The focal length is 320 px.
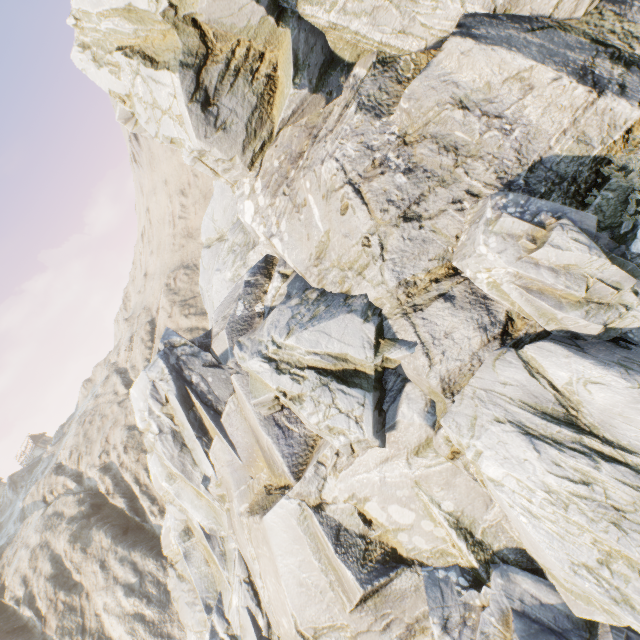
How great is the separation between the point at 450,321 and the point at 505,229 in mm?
2835

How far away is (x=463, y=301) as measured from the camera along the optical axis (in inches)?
364

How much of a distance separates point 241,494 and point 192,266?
80.0 feet

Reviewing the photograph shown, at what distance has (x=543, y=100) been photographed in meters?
8.34

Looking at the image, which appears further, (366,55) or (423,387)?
(366,55)

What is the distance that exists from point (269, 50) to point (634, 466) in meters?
15.9

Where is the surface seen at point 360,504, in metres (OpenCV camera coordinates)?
(1.35, 6.14, 10.66)

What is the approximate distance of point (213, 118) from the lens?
12.1 metres

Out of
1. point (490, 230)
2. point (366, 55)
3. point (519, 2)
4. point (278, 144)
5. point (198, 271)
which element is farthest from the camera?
point (198, 271)

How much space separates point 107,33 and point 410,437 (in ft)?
59.4

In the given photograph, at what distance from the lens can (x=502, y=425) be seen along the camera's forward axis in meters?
8.23

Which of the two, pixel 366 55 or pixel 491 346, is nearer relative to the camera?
pixel 491 346

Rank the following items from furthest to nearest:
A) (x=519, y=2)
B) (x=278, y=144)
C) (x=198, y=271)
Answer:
(x=198, y=271)
(x=278, y=144)
(x=519, y=2)

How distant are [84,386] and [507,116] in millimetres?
59388

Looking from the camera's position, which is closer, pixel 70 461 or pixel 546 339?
pixel 546 339

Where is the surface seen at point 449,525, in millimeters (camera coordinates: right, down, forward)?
(3813, 6051, 9422)

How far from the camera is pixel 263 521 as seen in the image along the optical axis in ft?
40.1

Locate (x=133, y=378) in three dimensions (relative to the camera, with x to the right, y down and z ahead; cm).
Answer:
(-1831, 574, 3142)

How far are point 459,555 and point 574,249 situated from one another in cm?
886

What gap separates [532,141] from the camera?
8680 millimetres

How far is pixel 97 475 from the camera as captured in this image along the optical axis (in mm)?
24812

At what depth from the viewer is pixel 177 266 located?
115 ft

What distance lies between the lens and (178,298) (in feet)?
101
